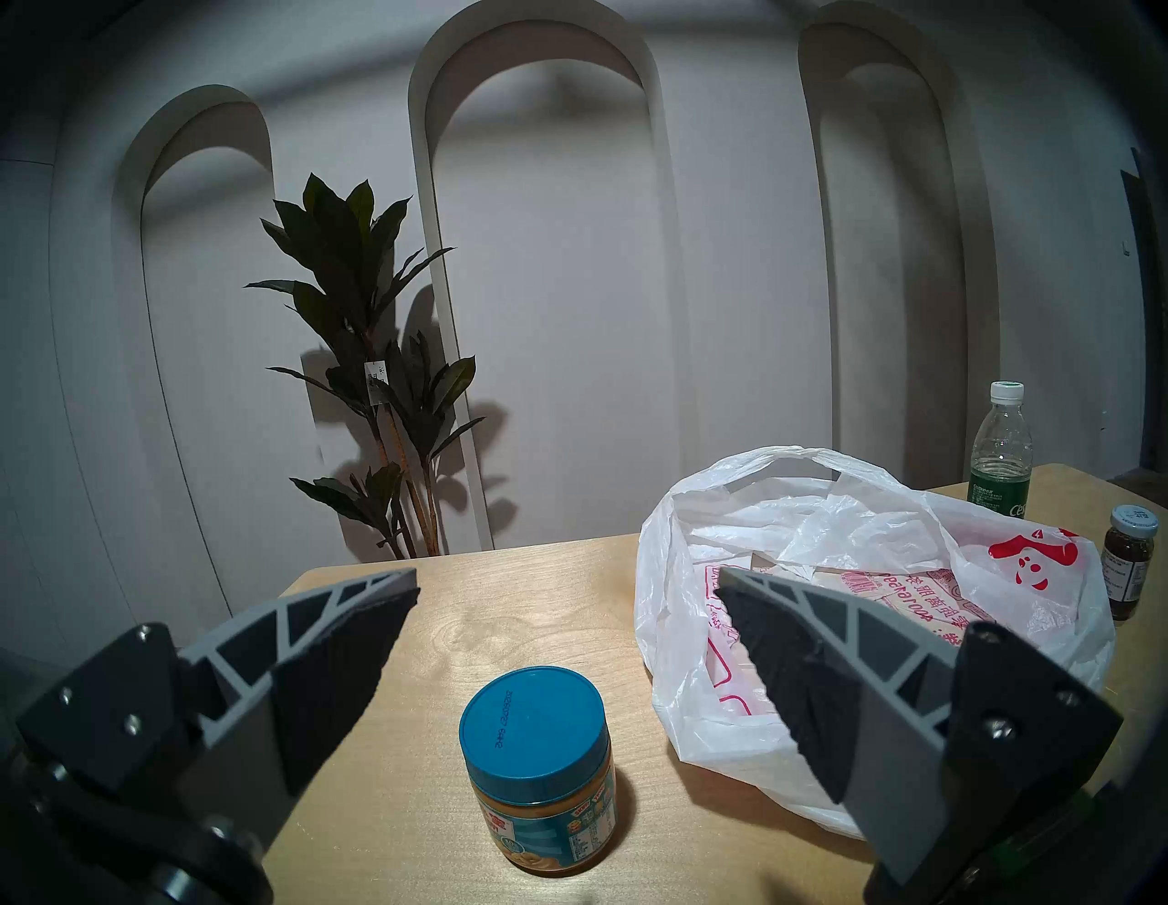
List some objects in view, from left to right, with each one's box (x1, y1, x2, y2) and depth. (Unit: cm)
1. green potted plant: [249, 174, 482, 559]; 135.3 cm
2. peanut butter jar: [459, 666, 617, 875]; 19.7 cm
3. white plastic bag: [634, 447, 1115, 836]; 47.0 cm
4. red and white package: [696, 554, 777, 716]; 29.5 cm
5. red and white package: [813, 569, 996, 646]; 36.2 cm
6. green plastic bottle: [967, 381, 1033, 518]; 35.8 cm

